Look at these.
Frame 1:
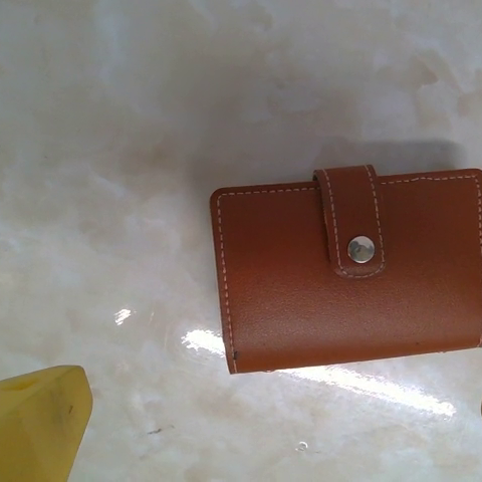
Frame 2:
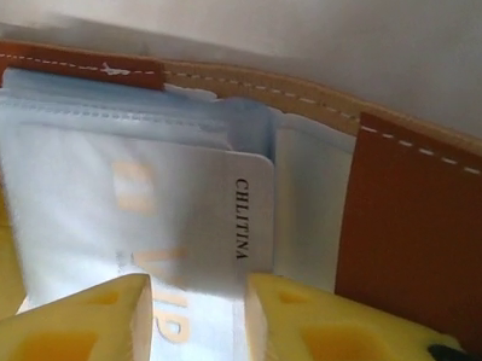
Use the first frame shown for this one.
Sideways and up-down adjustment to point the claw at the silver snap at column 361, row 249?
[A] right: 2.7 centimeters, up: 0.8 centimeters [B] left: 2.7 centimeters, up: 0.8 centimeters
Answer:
A
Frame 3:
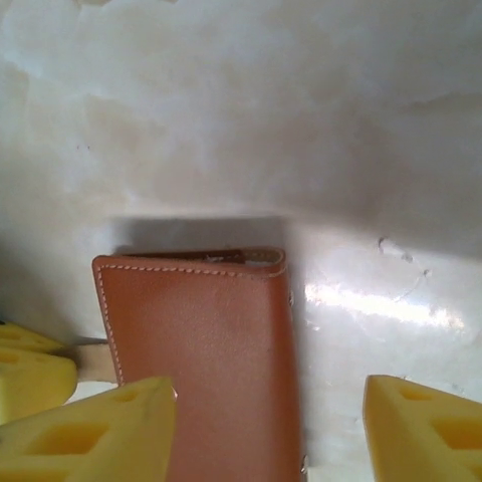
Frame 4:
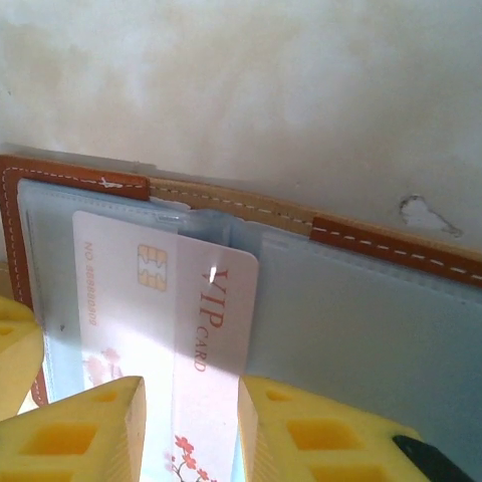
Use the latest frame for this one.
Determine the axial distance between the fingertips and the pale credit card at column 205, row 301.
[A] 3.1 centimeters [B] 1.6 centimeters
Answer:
B
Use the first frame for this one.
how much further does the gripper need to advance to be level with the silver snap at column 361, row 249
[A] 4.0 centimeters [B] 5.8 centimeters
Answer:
B
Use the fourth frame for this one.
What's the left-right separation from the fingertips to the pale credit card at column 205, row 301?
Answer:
Right: 0.3 centimeters.
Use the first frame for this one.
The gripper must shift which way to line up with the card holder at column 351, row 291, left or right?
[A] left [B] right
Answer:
B
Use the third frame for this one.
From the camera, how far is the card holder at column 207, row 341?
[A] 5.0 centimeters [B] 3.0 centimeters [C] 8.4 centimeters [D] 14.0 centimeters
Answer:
D
